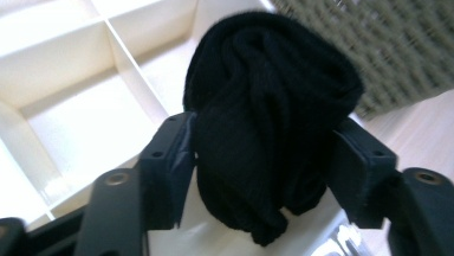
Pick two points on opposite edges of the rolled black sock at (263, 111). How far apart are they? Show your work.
Real span ≈ 7.7 cm
Edge pixels: (221, 222), (297, 23)
Span in pixels = √((297 − 221)² + (222 − 23)²) = 213 px
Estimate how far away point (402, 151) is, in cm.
22.2
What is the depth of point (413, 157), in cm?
22.4
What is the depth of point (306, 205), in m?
0.089
